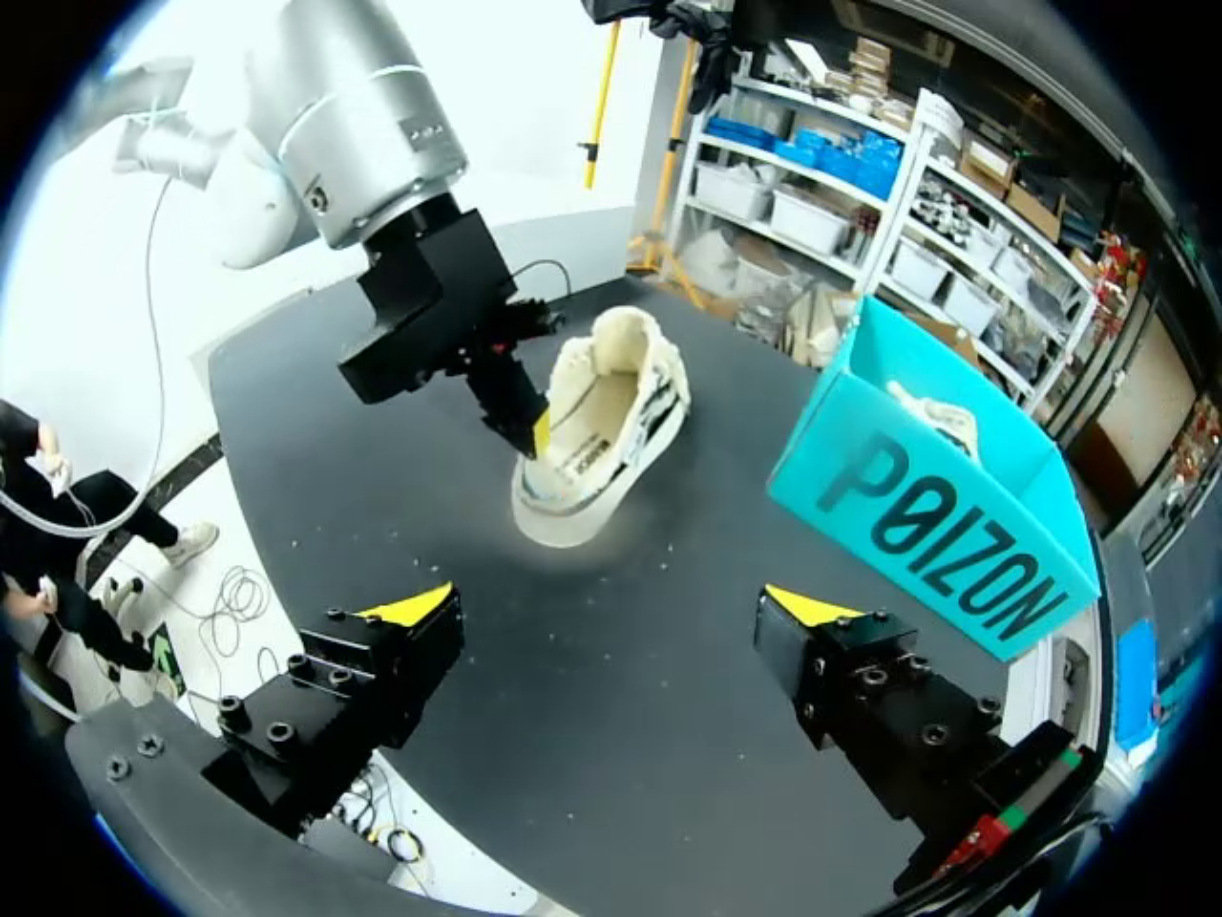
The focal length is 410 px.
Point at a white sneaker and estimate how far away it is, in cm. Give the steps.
Pixel: (596, 426)
Endpoints: (515, 520), (663, 335)
Span in the image = sqrt((663 - 515)^2 + (520 - 335)^2) = 237 px
Actual span ≈ 18.5 cm
Depth = focal length * actual span / span in the image = 410 * 18.5 / 237 = 32.0 cm
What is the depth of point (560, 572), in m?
0.294
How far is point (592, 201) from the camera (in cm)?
59.5
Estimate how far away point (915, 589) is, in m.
0.305
